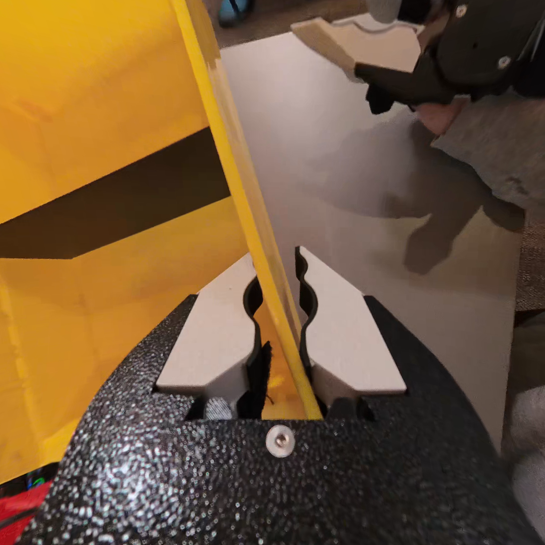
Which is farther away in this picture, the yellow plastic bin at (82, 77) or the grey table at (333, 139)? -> The grey table
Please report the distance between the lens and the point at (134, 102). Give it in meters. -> 0.198 meters
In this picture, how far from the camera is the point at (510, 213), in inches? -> 8.6 inches
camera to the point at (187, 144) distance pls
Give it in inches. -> 5.0 inches
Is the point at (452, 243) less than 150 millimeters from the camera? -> No
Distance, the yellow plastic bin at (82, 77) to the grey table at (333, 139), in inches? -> 9.8 inches
